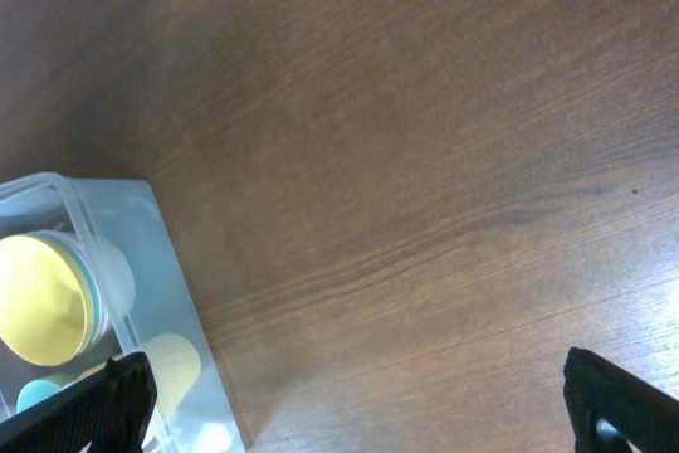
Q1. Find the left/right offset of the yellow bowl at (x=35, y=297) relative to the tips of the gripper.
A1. left: 11.0 in

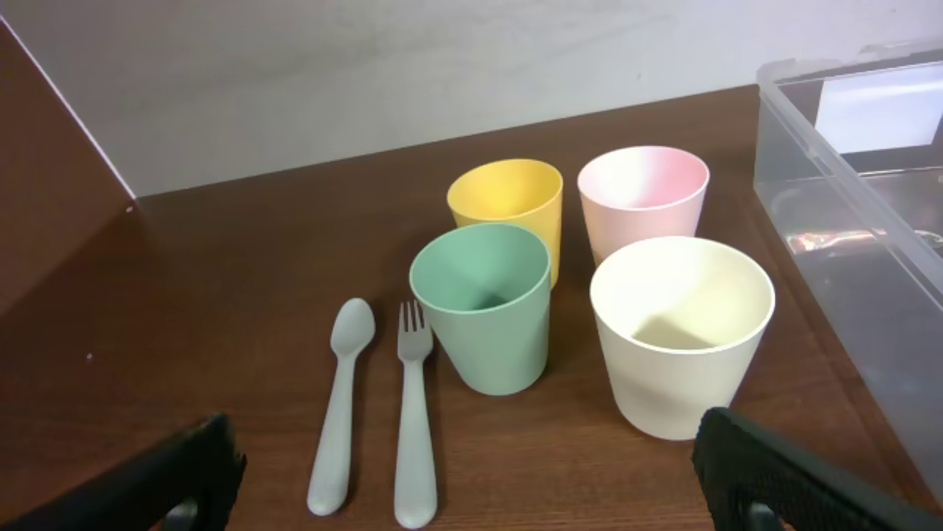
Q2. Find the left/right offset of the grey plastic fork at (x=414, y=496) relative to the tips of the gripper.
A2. left: 1.2 in

